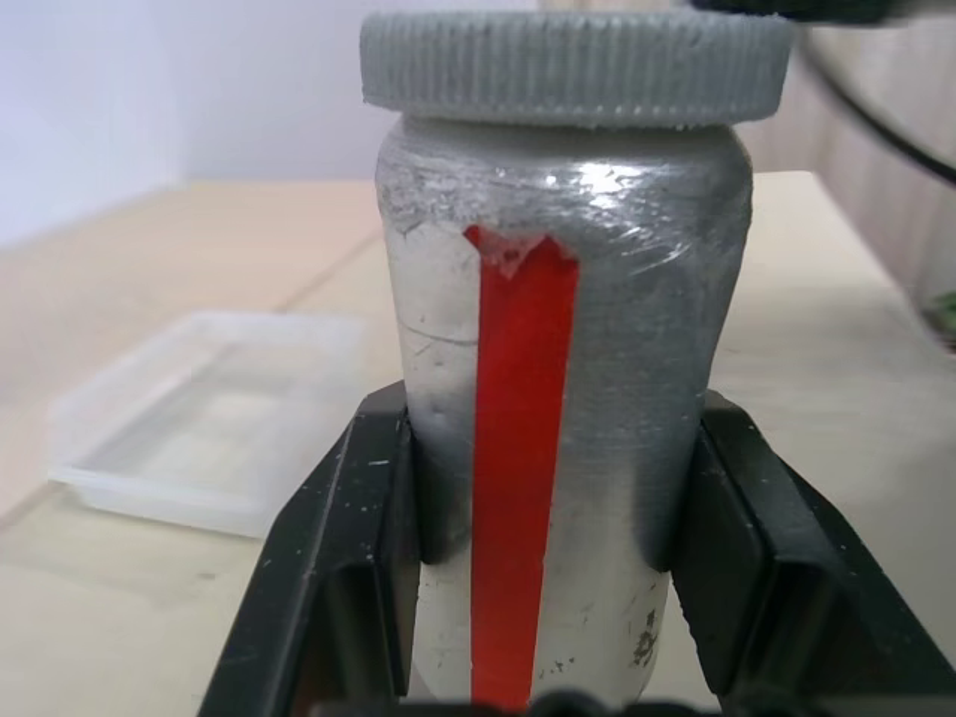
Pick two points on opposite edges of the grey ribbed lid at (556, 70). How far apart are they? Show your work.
Actual span ~ 4.5 cm
Endpoints: (360, 70), (786, 70)
Span in pixels = 786 - 360 = 426 px
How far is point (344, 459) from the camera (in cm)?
7.2
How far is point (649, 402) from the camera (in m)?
0.065
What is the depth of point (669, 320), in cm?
6.1
